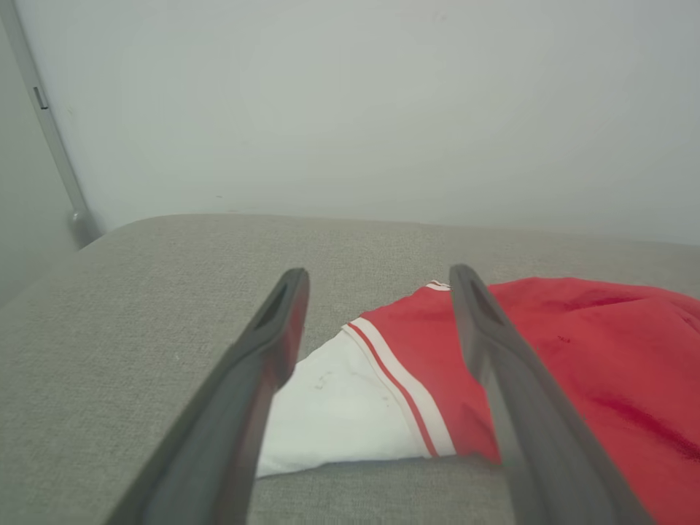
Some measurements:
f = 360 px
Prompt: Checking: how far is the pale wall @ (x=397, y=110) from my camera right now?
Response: 57.8 cm.

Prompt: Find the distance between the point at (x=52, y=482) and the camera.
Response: 20.8 cm.

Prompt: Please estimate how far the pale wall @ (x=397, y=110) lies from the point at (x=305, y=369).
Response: 47.2 cm.

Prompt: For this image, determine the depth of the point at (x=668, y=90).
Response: 50.1 cm.

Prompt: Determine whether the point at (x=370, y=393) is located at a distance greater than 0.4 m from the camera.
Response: No.

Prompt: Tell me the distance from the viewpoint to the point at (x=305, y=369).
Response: 25.4 cm.

